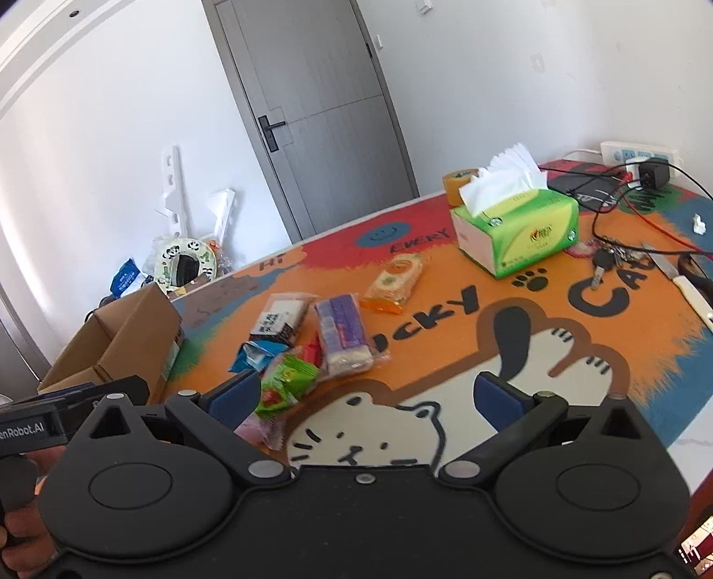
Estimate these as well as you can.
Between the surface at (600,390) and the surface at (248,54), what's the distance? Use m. Around 2.13 metres, point to point.
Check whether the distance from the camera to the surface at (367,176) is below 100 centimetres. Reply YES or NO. NO
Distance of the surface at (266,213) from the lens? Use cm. It's roughly 196 centimetres from the lens.
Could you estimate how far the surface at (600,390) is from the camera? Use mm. Roughly 186 millimetres.
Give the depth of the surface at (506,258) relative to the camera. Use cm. I'd estimate 33 centimetres.
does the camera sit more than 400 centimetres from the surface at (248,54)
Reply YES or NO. NO
